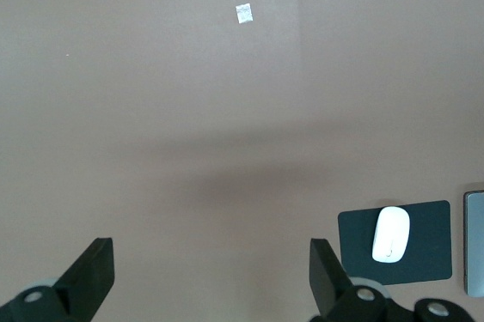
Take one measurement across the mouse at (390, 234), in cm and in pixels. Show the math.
Actual size ~ 6.1 cm
Edge pixels: (375, 232), (408, 237)
Size in pixels = sqrt((408 - 375)**2 + (237 - 232)**2) = 33 px
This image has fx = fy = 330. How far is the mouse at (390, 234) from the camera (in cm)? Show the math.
Depth = focal length * actual size / size in pixels = 330 * 6.1 / 33 = 61.0 cm
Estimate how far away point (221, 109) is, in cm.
60.2
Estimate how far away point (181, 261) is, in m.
0.660
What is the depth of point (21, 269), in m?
0.677
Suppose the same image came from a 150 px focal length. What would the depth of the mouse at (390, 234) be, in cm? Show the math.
Depth = focal length * actual size / size in pixels = 150 * 6.1 / 33 = 27.7 cm
